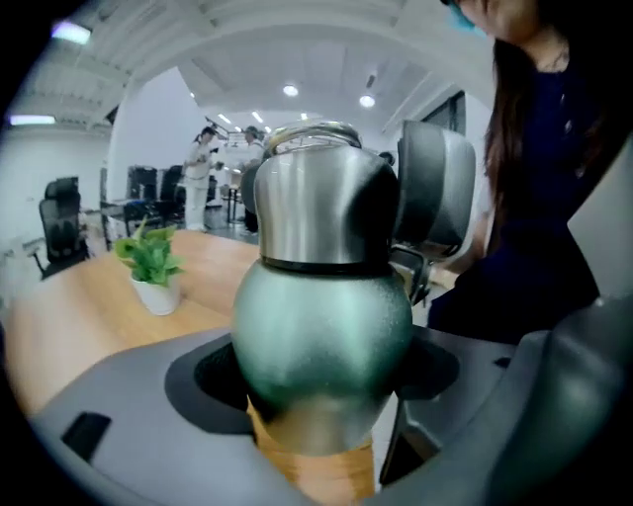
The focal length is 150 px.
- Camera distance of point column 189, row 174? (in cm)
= 146.4
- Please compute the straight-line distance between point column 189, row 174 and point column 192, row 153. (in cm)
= 33.4
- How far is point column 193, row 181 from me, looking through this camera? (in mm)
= 1555
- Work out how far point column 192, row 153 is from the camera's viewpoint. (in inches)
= 49.1
